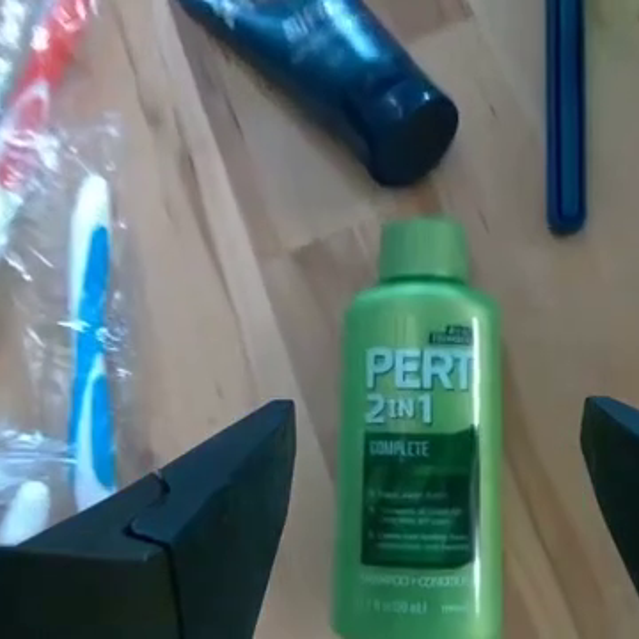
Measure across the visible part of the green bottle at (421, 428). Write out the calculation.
True size ~ 3.5 cm
Opposite edges: (341, 428), (501, 428)
Apparent size = 501 - 341 = 160 px
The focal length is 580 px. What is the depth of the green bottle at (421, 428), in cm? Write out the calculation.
Distance = focal length * true size / apparent size = 580 * 3.5 / 160 = 12.7 cm
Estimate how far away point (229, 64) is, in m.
0.175
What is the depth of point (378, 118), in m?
0.137
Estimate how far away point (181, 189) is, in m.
0.167
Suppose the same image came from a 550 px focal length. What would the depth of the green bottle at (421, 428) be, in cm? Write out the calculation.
Distance = focal length * true size / apparent size = 550 * 3.5 / 160 = 12.0 cm
